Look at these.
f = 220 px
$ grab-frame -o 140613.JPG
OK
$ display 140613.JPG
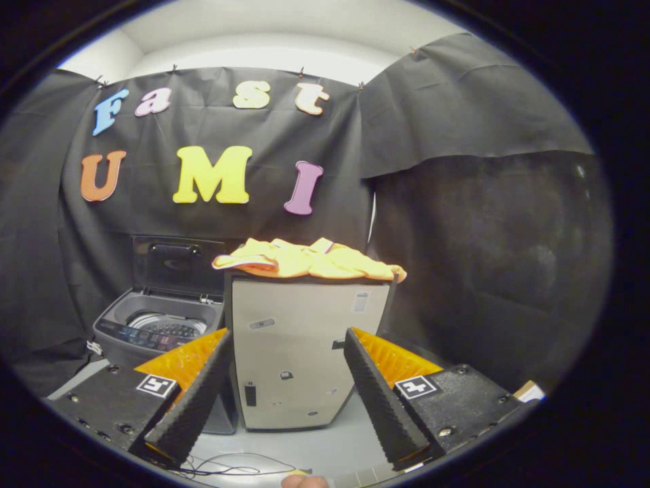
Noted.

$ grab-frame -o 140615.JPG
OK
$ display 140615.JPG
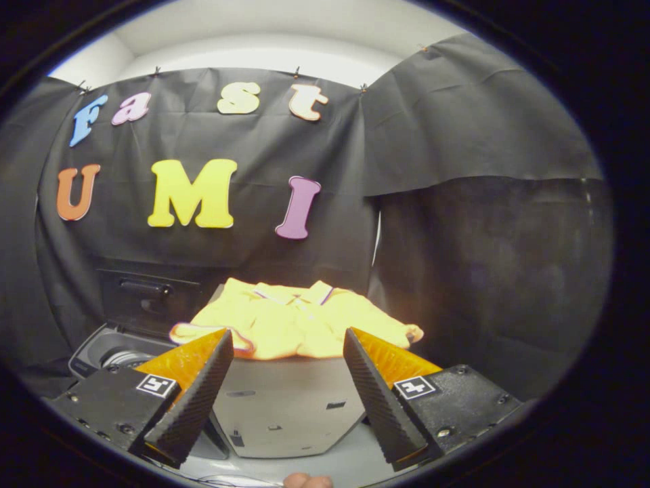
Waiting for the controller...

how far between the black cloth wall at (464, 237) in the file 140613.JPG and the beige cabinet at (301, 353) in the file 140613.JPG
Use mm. ~608 millimeters
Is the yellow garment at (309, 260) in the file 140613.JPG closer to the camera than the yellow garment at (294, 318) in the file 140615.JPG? No
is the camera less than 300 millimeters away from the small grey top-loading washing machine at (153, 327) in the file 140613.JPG No
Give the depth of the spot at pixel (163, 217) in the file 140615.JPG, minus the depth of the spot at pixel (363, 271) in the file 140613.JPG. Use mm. 232 millimeters
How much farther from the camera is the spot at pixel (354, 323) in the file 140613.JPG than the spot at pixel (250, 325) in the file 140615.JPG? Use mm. 181 millimeters
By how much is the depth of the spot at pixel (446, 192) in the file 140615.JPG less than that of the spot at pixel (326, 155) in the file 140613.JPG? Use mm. 450 millimeters
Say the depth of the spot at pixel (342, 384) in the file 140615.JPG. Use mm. ~319 millimeters
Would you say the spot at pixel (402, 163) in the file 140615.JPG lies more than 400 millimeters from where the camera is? Yes
